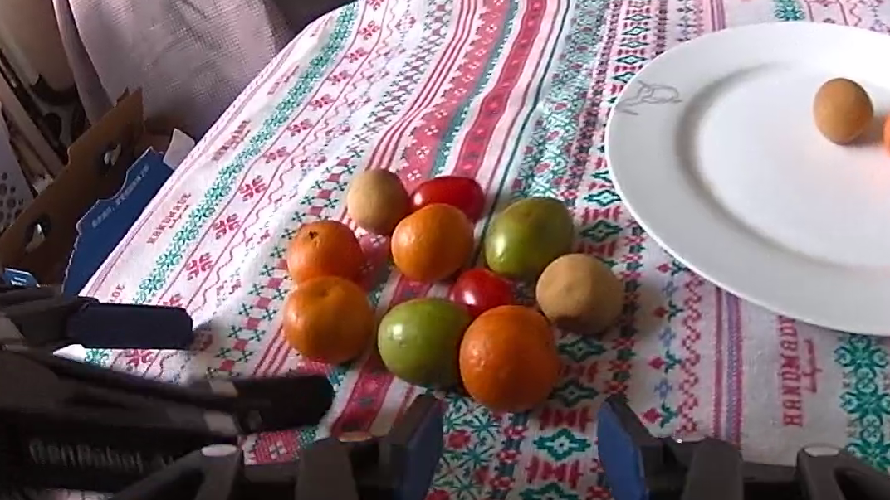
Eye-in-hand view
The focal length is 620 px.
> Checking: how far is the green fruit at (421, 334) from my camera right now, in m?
Roughly 0.190 meters
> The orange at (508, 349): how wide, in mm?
Roughly 29 millimeters
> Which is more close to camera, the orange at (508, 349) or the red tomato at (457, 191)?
The orange
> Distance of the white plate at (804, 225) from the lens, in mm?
Roughly 211 millimeters
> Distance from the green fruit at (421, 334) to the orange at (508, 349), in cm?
Roughly 3.1 centimeters
